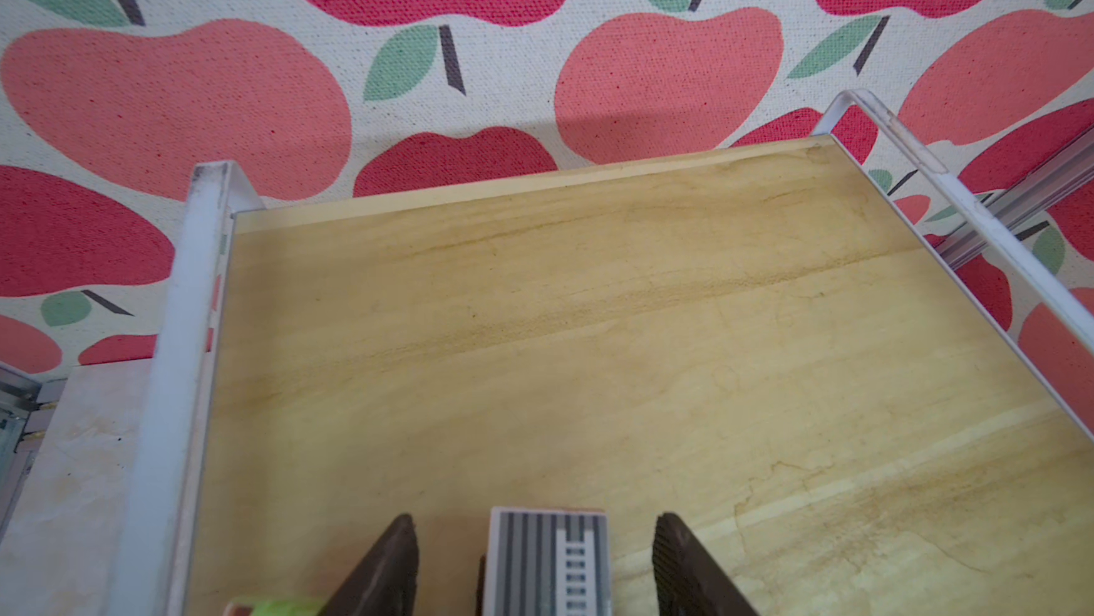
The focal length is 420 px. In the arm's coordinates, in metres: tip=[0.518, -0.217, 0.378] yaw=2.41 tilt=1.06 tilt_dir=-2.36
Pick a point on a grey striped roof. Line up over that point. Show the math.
Grey striped roof: pixel (552, 582)
Where the gripper would land: (539, 530)
Gap right in the picture ≈ 0.002 m
Gap up in the picture ≈ -0.009 m
Picture right, in the arm's axes = (cos(yaw), sin(yaw)) = (cos(2.41), sin(2.41)) = (-0.744, 0.668)
Picture up, in the arm's axes = (-sin(yaw), cos(yaw)) = (-0.668, -0.744)
Move = gap right × picture right + gap up × picture up = 0.002 × (-0.744, 0.668) + (-0.009) × (-0.668, -0.744) = (0.005, 0.008) m
Target = tip + move = (0.518, -0.217) + (0.005, 0.008) = (0.523, -0.209) m
Distance to move = √(0.005² + 0.008²) = 0.009 m
Already lined up (within 0.02 m)? 0.009 < 0.02, so yes
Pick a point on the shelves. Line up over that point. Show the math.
Shelves: pixel (597, 314)
Where the gripper would land: (539, 530)
Gap right in the picture ≈ 0.025 m
Gap up in the picture ≈ 0.069 m
Picture right, in the arm's axes = (cos(yaw), sin(yaw)) = (cos(2.41), sin(2.41)) = (-0.744, 0.668)
Picture up, in the arm's axes = (-sin(yaw), cos(yaw)) = (-0.668, -0.744)
Move = gap right × picture right + gap up × picture up = 0.025 × (-0.744, 0.668) + 0.069 × (-0.668, -0.744) = (-0.065, -0.035) m
Target = tip + move = (0.518, -0.217) + (-0.065, -0.035) = (0.453, -0.252) m
Distance to move = √((-0.065)² + (-0.035)²) = 0.074 m
Already lined up (within 0.02 m)? 0.074 ≥ 0.02, so no
